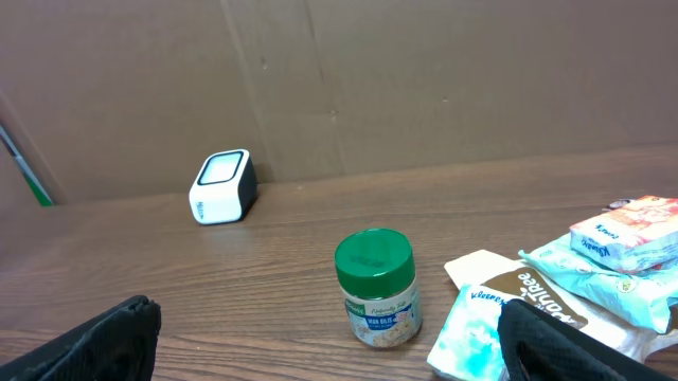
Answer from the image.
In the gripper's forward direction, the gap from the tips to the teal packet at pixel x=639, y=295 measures 9.9 cm.
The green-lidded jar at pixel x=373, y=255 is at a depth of 28.0 cm.
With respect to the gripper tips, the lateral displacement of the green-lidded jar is 2.9 cm to the right.
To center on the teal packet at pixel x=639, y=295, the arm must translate right.
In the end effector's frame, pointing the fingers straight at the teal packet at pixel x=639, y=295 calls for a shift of 19.3 cm to the right and 8.1 cm down.
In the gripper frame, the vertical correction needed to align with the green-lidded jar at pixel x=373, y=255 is 9.4 cm down.
